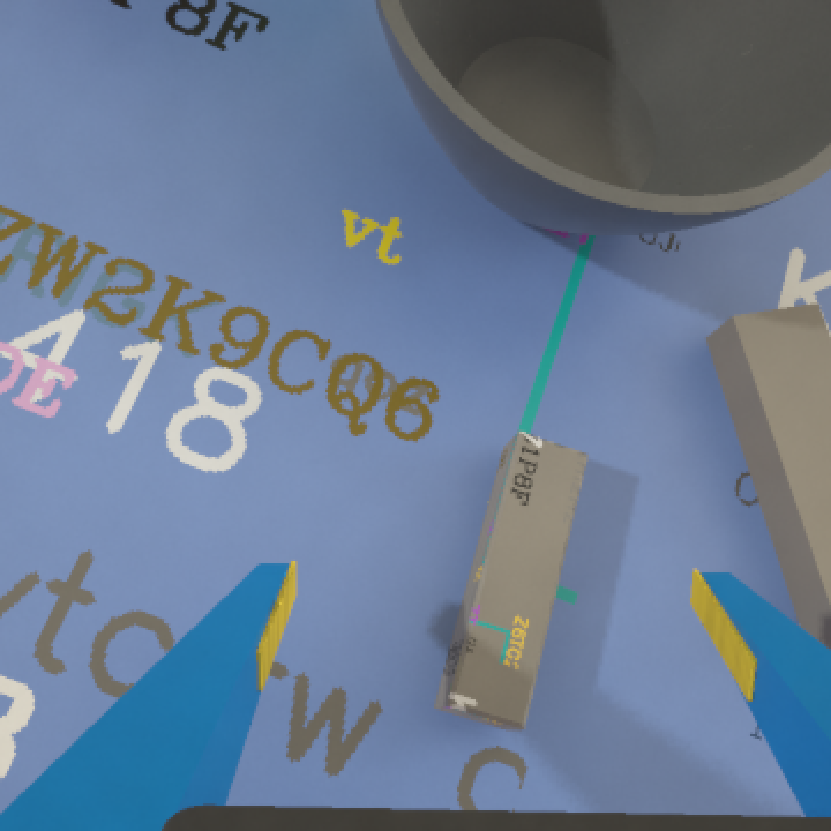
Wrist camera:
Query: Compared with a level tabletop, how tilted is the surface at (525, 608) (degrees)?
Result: ~0 deg.
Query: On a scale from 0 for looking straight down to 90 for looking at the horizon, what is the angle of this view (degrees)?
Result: ~21 deg.
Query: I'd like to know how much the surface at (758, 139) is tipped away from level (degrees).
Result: ~64 deg.
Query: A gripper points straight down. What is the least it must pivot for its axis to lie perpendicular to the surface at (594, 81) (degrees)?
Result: ~0 deg.
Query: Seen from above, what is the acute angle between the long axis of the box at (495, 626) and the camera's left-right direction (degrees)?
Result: ~74 deg.
